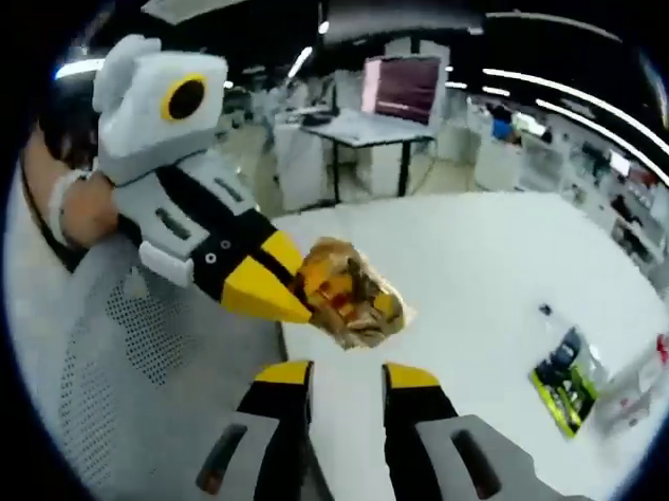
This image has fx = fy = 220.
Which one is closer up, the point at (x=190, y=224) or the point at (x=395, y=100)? The point at (x=190, y=224) is the nearer one.
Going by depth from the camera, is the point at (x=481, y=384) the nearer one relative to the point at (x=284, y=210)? yep
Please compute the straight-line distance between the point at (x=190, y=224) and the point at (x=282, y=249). About 5.5 centimetres, straight-line.
